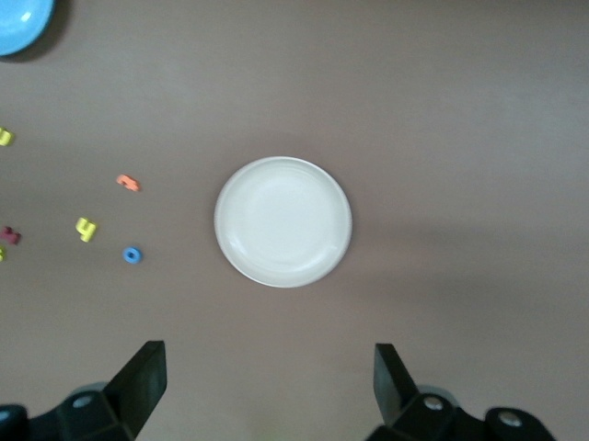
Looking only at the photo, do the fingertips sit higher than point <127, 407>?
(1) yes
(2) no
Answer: 1
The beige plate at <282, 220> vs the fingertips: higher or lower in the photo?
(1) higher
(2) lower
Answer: 1
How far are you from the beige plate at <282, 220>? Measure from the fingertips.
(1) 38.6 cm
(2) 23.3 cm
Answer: 1
